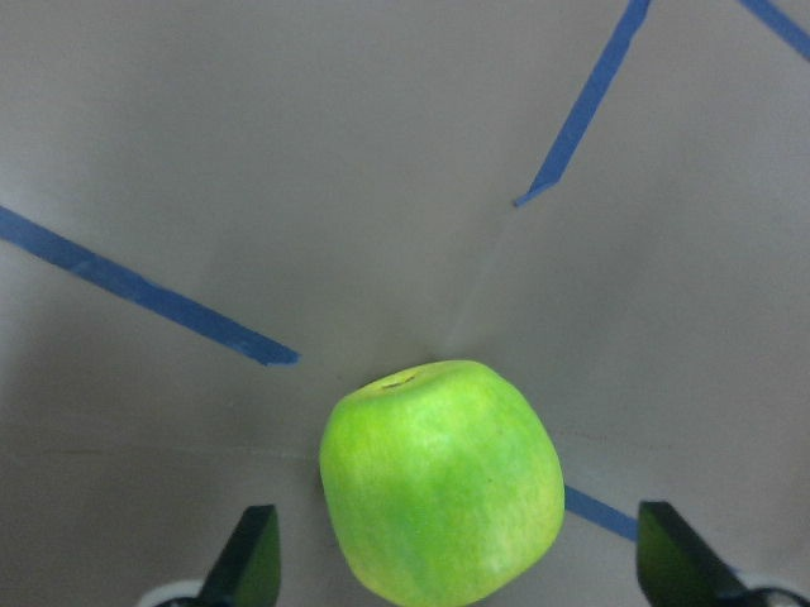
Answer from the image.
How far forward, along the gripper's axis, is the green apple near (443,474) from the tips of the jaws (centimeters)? 1.2
